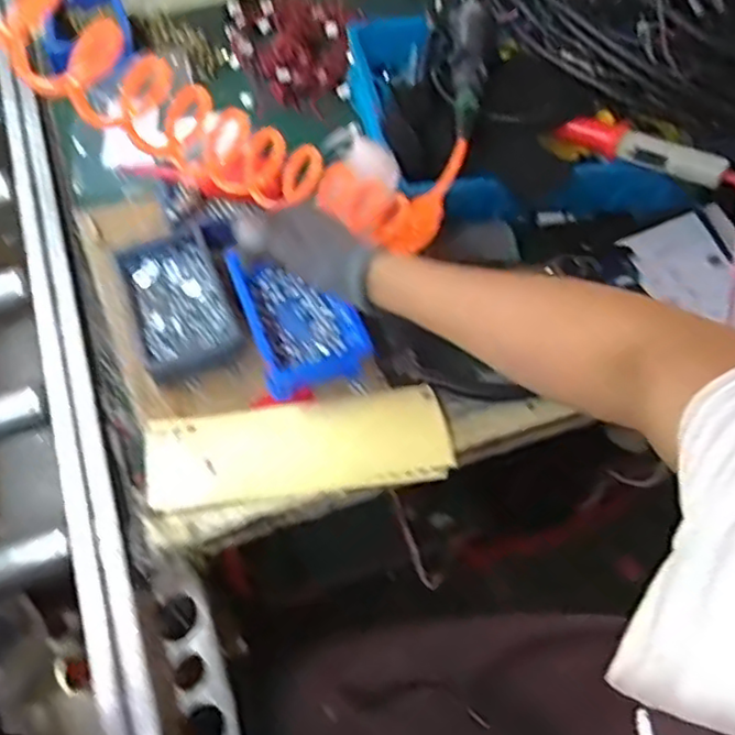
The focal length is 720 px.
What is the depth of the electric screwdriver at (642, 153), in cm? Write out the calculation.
Edge pixels: (562, 126), (725, 176)
True size across the view ~ 17.2 cm
Apparent size = sqrt((725 - 562)**2 + (176 - 126)**2) = 170 px
Distance = focal length * true size / apparent size = 720 * 17.2 / 170 = 72.8 cm
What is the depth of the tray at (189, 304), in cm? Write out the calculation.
Edge pixels: (155, 239), (200, 373)
True size across the view ~ 13.9 cm
Apparent size = sqrt((200 - 155)**2 + (373 - 239)**2) = 141 px
Distance = focal length * true size / apparent size = 720 * 13.9 / 141 = 71.0 cm
